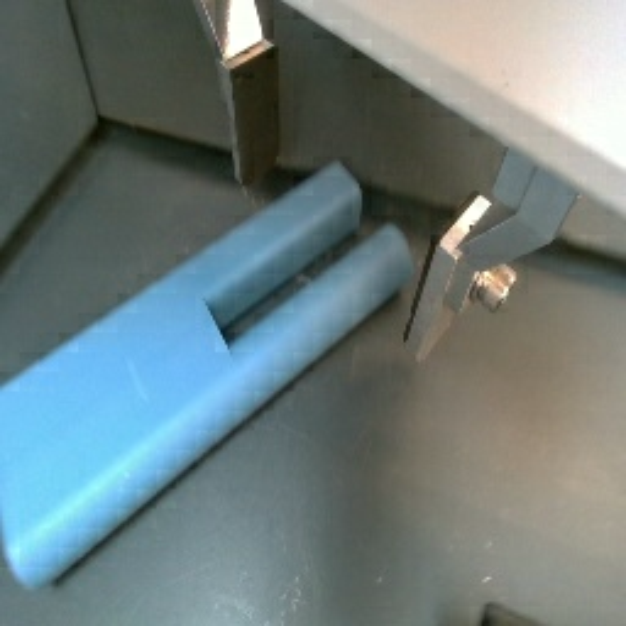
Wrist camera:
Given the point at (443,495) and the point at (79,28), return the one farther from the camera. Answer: The point at (79,28).
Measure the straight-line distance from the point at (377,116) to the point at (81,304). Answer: Around 14.5 cm.
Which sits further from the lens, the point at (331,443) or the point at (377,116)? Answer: The point at (377,116).
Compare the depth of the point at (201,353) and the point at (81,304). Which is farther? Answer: The point at (81,304).
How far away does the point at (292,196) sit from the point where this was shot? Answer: Around 16.3 cm.
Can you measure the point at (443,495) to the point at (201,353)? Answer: Around 8.9 cm.
